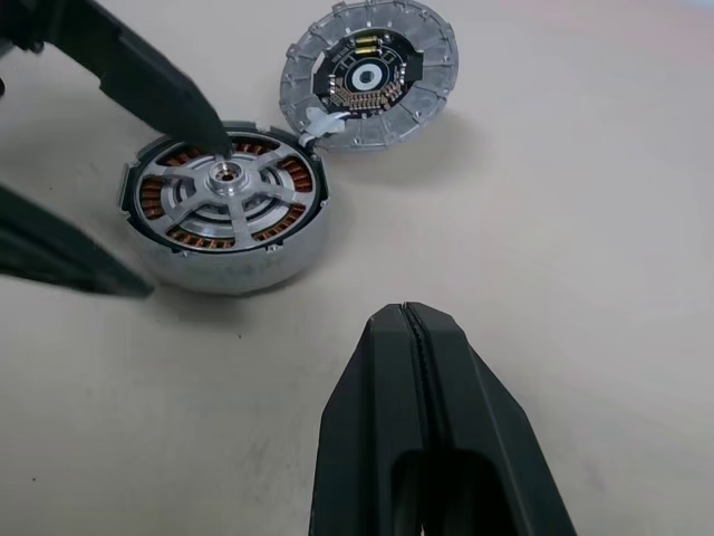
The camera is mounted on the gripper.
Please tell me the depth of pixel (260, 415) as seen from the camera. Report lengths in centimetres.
I'd estimate 15.5 centimetres.
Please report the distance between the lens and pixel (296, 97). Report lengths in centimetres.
21.5 centimetres or so.
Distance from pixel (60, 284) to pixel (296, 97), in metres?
About 0.142 metres, straight-line.
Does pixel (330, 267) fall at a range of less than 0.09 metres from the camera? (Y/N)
N
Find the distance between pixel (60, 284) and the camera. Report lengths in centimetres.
The depth is 11.5 centimetres.
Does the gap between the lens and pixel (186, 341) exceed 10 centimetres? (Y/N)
Y
